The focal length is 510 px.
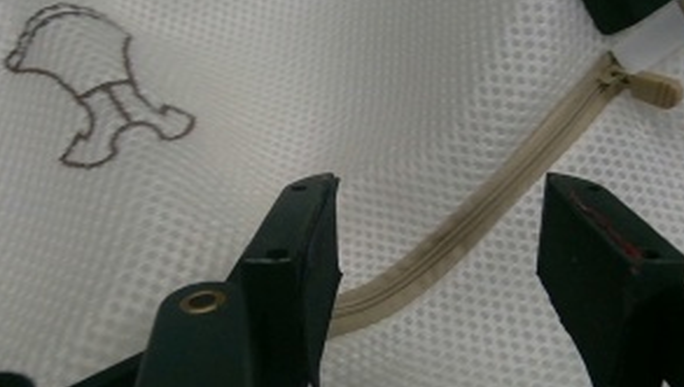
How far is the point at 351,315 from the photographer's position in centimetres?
16.2

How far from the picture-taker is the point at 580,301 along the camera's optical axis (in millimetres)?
83

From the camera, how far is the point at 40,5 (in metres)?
0.21

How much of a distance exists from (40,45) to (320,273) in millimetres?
171

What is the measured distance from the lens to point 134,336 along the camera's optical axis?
137mm

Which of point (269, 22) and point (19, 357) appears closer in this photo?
point (19, 357)

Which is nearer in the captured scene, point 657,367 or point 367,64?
point 657,367

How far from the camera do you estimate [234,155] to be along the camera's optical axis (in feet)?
0.63

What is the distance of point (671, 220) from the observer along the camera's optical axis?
161 millimetres

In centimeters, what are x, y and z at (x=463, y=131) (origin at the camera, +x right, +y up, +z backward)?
(4.3, 2.2, -17.7)

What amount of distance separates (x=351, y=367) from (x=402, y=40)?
0.398 feet

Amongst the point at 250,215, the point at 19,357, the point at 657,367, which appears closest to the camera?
the point at 657,367

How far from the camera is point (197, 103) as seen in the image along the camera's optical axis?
201 mm

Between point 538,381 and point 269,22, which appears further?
point 269,22

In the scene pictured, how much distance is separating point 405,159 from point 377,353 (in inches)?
2.71

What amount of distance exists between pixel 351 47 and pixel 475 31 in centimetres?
5.3

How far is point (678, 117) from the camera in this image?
0.17 metres

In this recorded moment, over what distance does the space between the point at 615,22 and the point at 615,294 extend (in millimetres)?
120

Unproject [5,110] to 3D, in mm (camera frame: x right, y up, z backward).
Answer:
(-116, 29, -187)

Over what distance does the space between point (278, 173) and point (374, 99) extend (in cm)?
4.7

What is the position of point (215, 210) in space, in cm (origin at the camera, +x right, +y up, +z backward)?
(-4.1, -0.6, -17.2)

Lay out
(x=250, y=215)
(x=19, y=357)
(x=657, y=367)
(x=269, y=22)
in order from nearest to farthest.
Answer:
(x=657, y=367)
(x=19, y=357)
(x=250, y=215)
(x=269, y=22)

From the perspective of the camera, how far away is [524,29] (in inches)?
6.58
